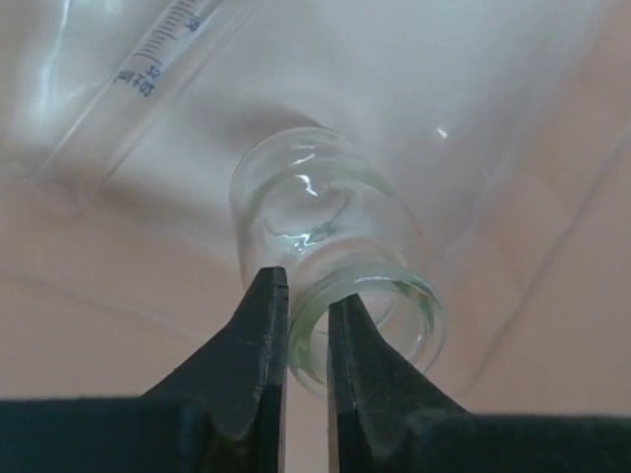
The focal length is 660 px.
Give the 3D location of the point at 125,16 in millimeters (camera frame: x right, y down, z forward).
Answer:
(-60, -70, 207)

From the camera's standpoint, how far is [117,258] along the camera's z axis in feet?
0.76

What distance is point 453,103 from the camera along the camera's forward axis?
8.51 inches

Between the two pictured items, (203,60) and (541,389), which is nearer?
(541,389)

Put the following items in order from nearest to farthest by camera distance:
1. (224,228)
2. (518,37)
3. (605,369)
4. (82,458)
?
(82,458) → (605,369) → (518,37) → (224,228)

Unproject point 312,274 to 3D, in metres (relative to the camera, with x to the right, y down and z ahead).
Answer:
(-0.001, 0.008, 0.147)

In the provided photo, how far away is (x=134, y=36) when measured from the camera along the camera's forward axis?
21.0 cm

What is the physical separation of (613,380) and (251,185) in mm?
113

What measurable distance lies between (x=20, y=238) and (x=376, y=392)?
17.2 cm

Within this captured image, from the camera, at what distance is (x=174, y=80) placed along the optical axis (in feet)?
0.71

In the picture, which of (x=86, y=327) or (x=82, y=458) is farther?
(x=86, y=327)

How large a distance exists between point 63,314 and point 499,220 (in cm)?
14.7

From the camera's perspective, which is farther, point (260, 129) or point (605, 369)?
point (260, 129)

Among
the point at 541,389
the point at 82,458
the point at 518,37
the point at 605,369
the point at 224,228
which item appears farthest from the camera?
the point at 224,228

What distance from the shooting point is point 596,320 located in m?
0.17

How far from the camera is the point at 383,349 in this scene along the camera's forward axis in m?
0.10

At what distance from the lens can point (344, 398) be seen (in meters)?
0.08

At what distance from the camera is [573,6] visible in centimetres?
20.0

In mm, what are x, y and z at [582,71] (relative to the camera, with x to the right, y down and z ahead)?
(85, -53, 208)

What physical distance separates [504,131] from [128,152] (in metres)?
0.13

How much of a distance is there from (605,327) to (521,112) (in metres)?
0.08

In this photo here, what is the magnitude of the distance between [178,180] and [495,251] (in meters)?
0.11

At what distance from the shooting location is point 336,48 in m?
0.21
